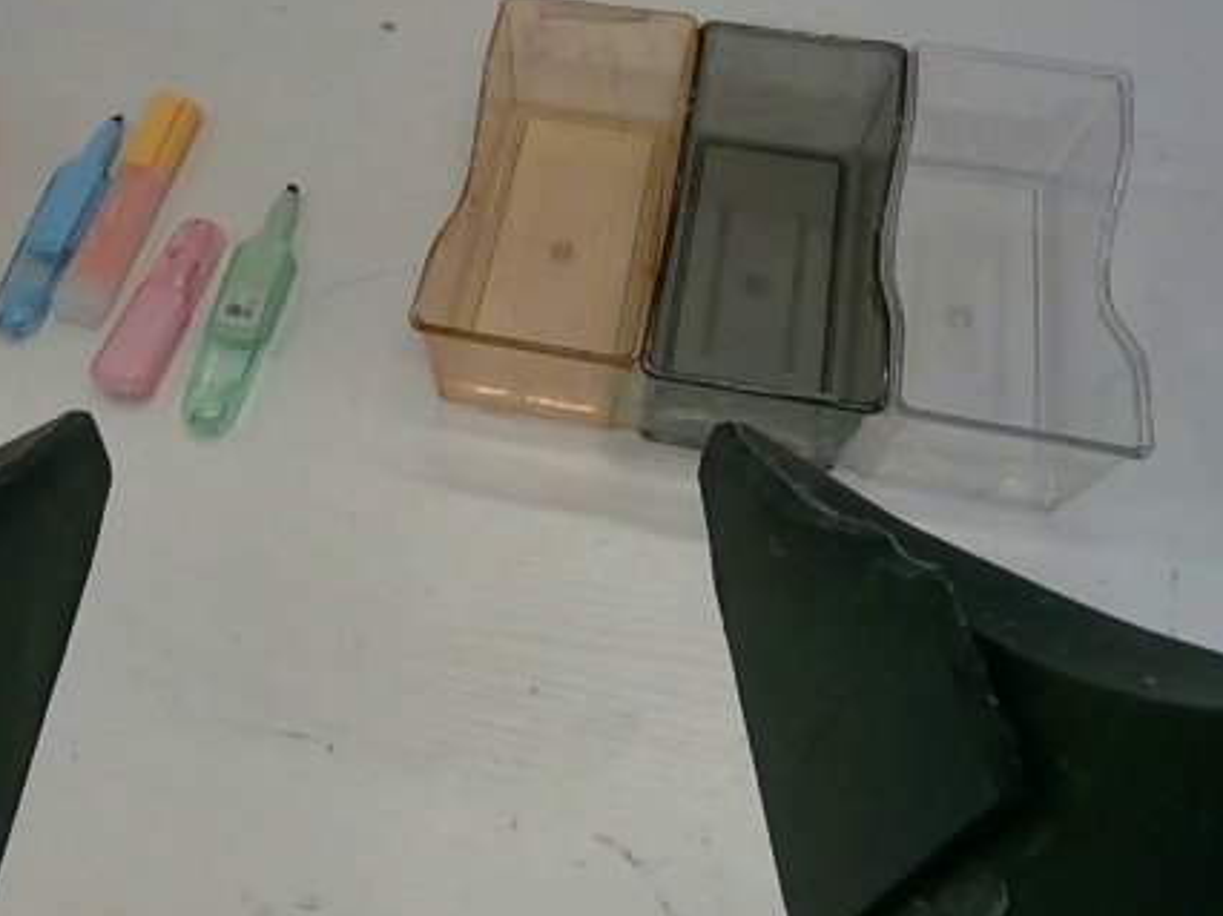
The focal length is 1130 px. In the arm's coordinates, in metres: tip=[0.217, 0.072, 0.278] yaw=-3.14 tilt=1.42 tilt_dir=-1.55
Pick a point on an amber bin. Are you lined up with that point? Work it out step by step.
Amber bin: pixel (535, 297)
Spot straight below the gripper: (505, 769)
Offset right in the picture: about 0.014 m
Offset up in the picture: about 0.185 m
Picture right, in the arm's axes = (cos(yaw), sin(yaw)) = (cos(-3.14), sin(-3.14)) = (-1.000, -0.002)
Picture up, in the arm's axes = (-sin(yaw), cos(yaw)) = (0.002, -1.000)
Move = offset right * picture right + offset up * picture up = 0.014 * (-1.000, -0.002) + 0.185 * (0.002, -1.000) = (-0.014, -0.185) m
Goal = tip + move = (0.217, 0.072) + (-0.014, -0.185) = (0.203, -0.113) m
Length of the move = sqrt((-0.014)^2 + (-0.185)^2) = 0.186 m
Lined up (within 0.02 m)? 0.186 >= 0.02, so no
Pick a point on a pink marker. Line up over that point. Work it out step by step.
Pink marker: pixel (139, 348)
Spot straight below the gripper: (505, 769)
Offset right in the picture: about -0.147 m
Offset up in the picture: about 0.160 m
Picture right, in the arm's axes = (cos(yaw), sin(yaw)) = (cos(-3.14), sin(-3.14)) = (-1.000, -0.002)
Picture up, in the arm's axes = (-sin(yaw), cos(yaw)) = (0.002, -1.000)
Move = offset right * picture right + offset up * picture up = -0.147 * (-1.000, -0.002) + 0.160 * (0.002, -1.000) = (0.147, -0.160) m
Goal = tip + move = (0.217, 0.072) + (0.147, -0.160) = (0.364, -0.088) m
Length of the move = sqrt(0.147^2 + (-0.160)^2) = 0.217 m
Lined up before moving (within 0.02 m)? 0.217 >= 0.02, so no
